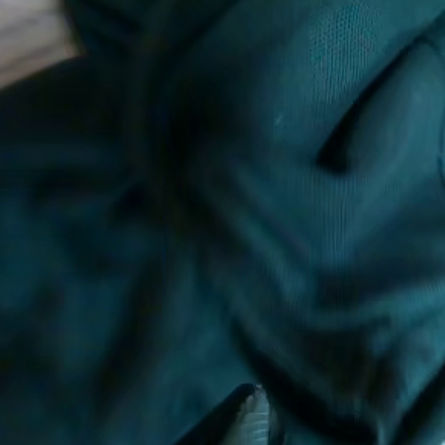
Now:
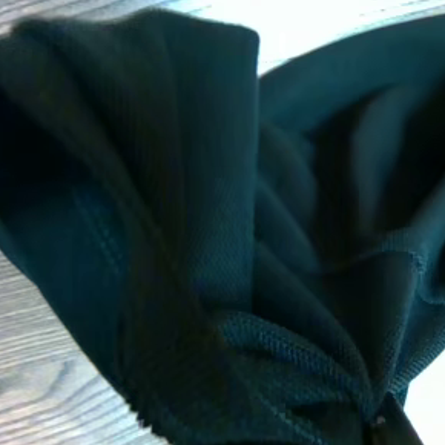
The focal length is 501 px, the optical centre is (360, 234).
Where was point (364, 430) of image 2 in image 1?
on the gripper
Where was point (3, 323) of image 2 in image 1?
out of view
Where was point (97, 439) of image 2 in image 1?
out of view
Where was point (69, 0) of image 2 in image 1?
out of view
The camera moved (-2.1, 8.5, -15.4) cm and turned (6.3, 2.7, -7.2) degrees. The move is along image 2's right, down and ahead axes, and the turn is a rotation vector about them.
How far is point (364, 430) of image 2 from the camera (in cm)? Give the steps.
In image 1: it moves with the camera, so can't triangulate
Depth by eye: about 7.7 cm
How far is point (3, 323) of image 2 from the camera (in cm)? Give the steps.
In image 1: out of view, so can't triangulate
Depth by eye: about 30.1 cm
